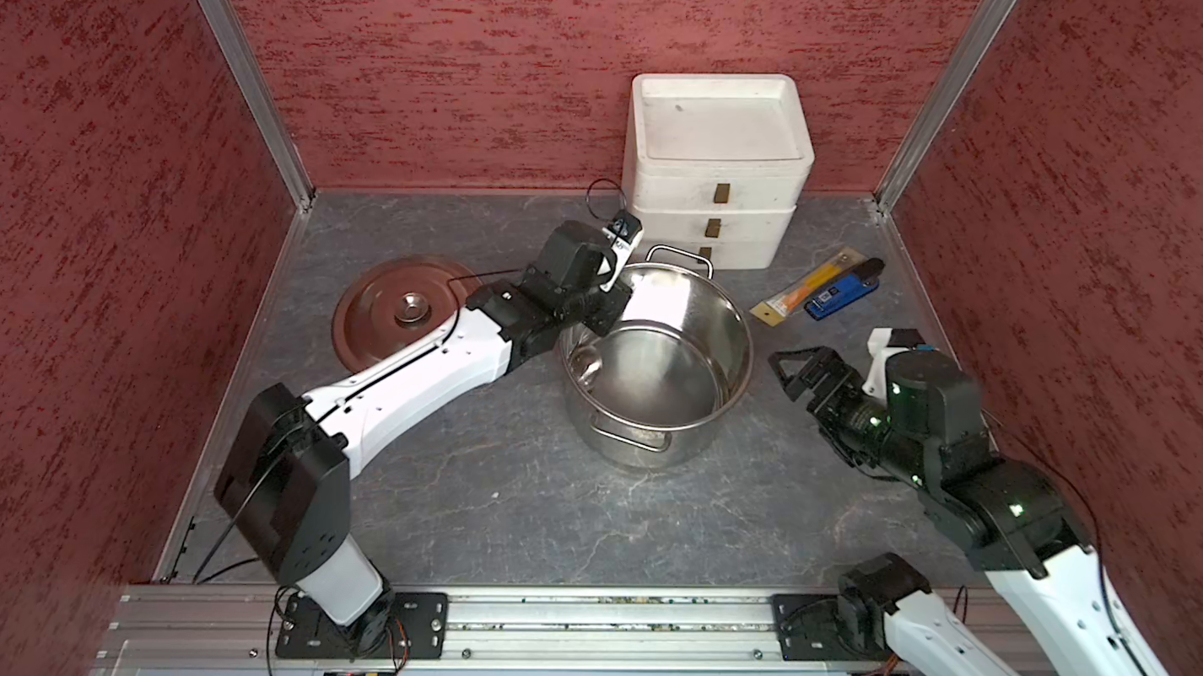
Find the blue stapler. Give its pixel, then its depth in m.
(864, 277), 1.085 m
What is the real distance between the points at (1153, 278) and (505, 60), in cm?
92.1
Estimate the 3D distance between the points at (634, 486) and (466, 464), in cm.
24.4
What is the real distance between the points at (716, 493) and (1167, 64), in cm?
74.6
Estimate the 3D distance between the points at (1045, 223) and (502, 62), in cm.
85.7
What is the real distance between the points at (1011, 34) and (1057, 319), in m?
0.435
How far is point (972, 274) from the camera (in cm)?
101.6
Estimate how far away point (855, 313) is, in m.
1.064
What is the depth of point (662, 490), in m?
0.867
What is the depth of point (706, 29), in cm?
98.8
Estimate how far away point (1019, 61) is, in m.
0.918
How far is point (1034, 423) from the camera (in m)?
0.880
